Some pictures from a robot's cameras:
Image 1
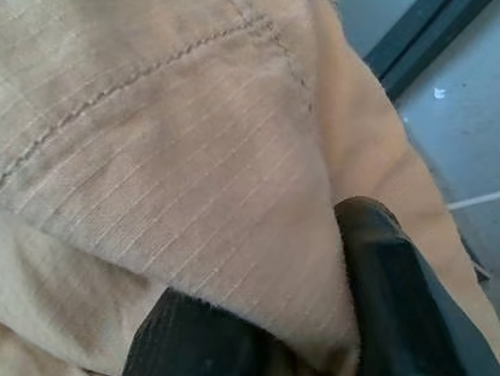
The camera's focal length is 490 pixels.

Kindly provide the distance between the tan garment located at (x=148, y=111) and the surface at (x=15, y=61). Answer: ~1.8 cm.
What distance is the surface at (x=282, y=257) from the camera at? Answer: ~6.1 cm.
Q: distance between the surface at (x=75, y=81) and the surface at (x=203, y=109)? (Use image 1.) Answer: ~1.6 cm.
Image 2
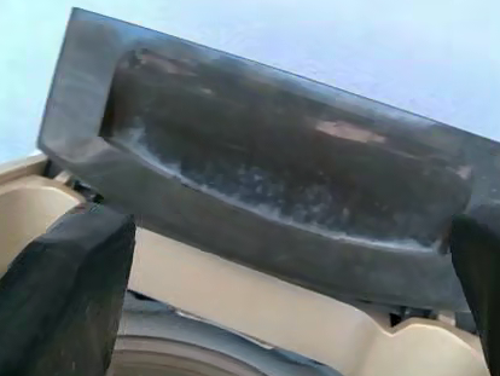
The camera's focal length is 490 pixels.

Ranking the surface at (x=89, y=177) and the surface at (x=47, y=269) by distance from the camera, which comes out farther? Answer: The surface at (x=89, y=177).
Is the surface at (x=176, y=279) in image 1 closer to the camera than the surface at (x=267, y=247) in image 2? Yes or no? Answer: Yes.
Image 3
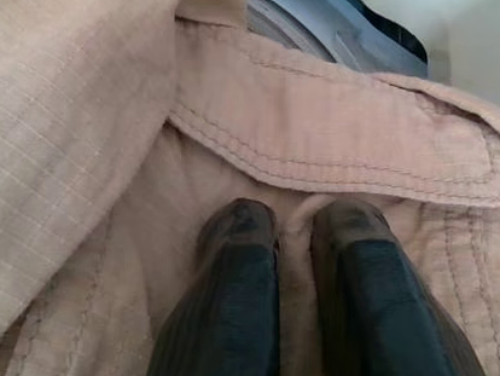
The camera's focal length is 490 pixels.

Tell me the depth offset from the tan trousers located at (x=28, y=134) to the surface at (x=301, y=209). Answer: ~3.1 cm.
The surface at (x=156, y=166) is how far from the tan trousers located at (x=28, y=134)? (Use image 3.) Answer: ~3.2 cm.
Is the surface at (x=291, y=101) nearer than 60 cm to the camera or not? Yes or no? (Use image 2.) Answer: Yes.
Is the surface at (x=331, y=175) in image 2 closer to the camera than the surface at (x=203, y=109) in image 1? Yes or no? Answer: No.
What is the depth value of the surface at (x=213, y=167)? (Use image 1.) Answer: ~6.2 cm.
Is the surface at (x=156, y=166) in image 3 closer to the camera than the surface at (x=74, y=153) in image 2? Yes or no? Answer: Yes.
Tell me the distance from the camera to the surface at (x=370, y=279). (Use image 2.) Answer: ~41.0 cm.
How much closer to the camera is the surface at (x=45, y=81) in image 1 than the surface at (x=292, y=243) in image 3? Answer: 3.4 cm.
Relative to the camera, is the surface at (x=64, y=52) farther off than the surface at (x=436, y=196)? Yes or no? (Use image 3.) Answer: No.
